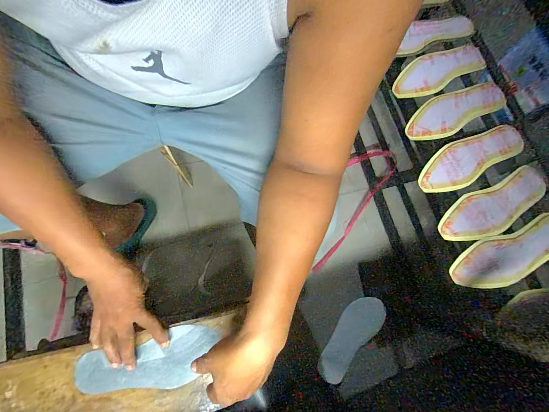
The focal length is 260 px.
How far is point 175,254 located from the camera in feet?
2.91

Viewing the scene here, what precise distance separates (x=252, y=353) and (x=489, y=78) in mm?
793

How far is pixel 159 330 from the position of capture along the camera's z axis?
0.44m

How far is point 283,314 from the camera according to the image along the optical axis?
0.31 m

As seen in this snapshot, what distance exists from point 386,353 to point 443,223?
42.8cm

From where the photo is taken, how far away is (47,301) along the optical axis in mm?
838

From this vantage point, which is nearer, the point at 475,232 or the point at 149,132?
the point at 149,132

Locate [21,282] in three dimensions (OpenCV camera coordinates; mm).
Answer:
(-791, 240, 819)

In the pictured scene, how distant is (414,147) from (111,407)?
970 mm

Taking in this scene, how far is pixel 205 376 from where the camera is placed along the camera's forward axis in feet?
1.48

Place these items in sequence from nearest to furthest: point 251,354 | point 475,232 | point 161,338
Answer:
point 251,354 → point 161,338 → point 475,232

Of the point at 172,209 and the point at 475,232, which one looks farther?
the point at 172,209

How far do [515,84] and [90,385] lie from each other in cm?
107.6

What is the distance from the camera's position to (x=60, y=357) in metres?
0.45

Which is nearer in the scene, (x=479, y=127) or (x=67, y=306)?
(x=479, y=127)

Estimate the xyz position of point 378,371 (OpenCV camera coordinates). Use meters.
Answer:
(0.291, 0.460, 0.729)

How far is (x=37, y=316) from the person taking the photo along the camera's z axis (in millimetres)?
812

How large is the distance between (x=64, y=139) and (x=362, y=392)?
88.2cm

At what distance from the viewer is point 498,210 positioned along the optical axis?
1.810ft

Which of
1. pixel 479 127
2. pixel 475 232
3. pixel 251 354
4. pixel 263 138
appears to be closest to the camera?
pixel 251 354

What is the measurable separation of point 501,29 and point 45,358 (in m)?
1.09

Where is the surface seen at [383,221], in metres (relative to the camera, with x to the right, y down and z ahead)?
(0.369, 0.051, 0.886)

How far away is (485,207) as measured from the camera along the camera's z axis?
0.56 m
